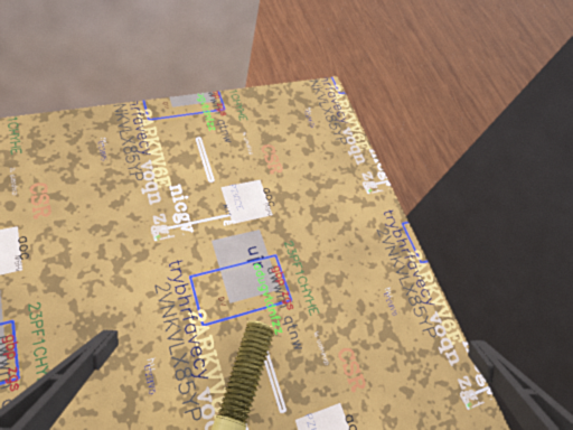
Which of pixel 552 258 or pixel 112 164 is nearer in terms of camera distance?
pixel 112 164

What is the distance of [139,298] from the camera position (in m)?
0.318

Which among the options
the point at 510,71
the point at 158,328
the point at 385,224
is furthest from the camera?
the point at 510,71

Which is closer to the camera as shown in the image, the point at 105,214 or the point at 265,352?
the point at 265,352

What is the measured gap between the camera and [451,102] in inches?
57.63

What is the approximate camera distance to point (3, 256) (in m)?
0.313

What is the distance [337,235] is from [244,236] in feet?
0.248

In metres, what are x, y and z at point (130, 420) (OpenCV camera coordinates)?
(-0.096, 0.127, 0.283)

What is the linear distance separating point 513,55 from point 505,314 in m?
1.231

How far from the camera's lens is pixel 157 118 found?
390mm

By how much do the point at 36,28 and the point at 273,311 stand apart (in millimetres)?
488

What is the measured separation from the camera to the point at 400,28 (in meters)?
1.584

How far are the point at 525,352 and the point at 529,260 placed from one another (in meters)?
0.159

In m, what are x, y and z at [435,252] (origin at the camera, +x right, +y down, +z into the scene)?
(0.293, 0.073, 0.899)

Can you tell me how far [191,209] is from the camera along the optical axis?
357mm

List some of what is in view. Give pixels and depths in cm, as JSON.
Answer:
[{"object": "bolt", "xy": [244, 377], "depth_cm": 27.6}]

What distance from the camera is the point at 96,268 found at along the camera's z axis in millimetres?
322

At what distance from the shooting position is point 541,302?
0.683m
